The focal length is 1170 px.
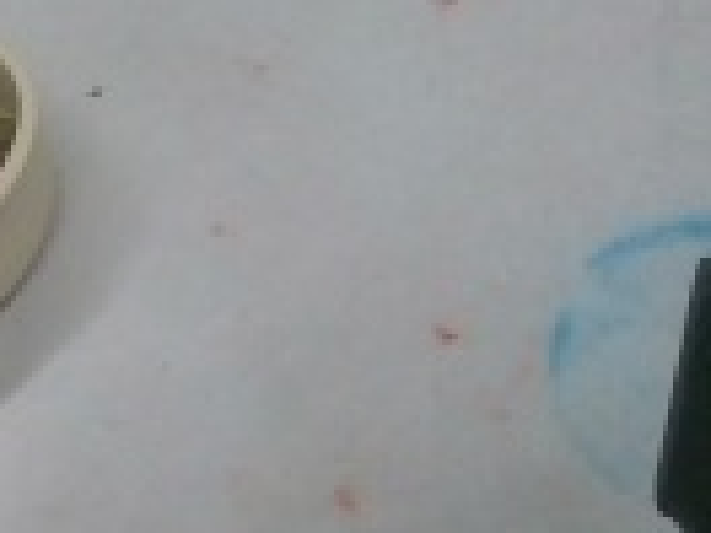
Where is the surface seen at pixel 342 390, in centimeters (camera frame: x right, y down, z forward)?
(-0.2, 1.8, 16.4)

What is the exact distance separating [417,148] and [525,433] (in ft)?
0.184

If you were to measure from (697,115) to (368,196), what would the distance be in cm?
5.1

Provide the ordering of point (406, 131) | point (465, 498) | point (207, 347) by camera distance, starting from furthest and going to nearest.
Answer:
point (406, 131) → point (207, 347) → point (465, 498)

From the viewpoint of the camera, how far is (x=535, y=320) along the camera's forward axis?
0.169 metres

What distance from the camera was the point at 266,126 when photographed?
0.201 metres

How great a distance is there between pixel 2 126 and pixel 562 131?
9.3 centimetres

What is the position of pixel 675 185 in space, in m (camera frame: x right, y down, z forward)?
(0.046, -0.011, 0.182)

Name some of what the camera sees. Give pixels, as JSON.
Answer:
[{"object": "faint blue ring", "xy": [659, 314]}]

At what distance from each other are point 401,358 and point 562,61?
6.3 centimetres

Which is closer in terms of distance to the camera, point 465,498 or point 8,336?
point 465,498

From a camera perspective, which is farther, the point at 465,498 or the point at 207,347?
the point at 207,347

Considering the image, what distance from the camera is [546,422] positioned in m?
0.158

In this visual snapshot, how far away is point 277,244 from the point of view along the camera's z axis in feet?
0.602

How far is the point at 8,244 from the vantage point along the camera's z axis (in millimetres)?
176

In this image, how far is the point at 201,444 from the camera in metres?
0.161

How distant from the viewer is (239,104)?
0.205 m

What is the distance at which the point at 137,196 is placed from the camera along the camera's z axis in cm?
19.4
